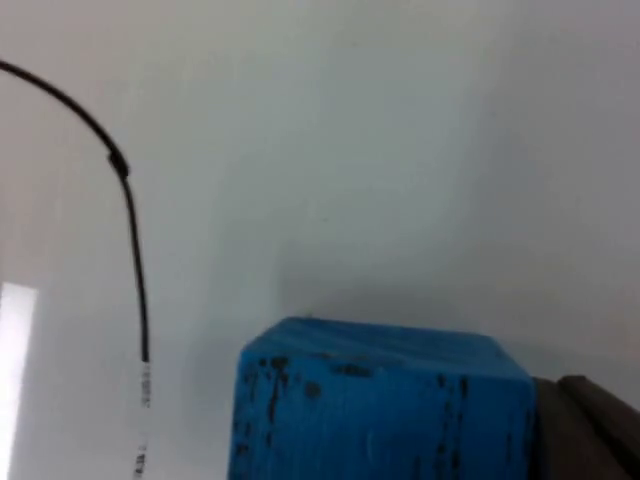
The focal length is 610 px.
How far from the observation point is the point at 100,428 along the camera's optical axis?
15.9cm

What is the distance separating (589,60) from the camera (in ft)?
0.475

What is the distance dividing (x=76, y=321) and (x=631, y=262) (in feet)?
0.452

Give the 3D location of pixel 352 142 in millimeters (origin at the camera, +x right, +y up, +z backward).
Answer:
(8, 29, -152)

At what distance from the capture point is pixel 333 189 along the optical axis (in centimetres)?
15.2

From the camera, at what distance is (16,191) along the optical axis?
16.3 centimetres

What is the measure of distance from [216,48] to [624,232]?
0.109m

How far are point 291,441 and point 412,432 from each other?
20mm

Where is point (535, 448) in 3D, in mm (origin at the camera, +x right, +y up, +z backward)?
(34, -30, -96)

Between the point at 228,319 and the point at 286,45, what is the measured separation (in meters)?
0.071

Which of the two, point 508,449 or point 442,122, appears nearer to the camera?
point 508,449

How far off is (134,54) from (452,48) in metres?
0.081

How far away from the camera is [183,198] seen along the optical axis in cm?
15.7

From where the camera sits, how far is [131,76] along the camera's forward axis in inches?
6.26

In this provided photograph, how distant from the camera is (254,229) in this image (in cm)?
15.5

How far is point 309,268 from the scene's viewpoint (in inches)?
6.01

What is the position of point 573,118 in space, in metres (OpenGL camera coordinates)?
(0.060, 0.033, -0.145)

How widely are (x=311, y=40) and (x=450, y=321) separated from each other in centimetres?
7.8

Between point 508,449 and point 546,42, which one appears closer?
point 508,449

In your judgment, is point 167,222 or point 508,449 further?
point 167,222

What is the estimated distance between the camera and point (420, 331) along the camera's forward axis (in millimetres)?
142
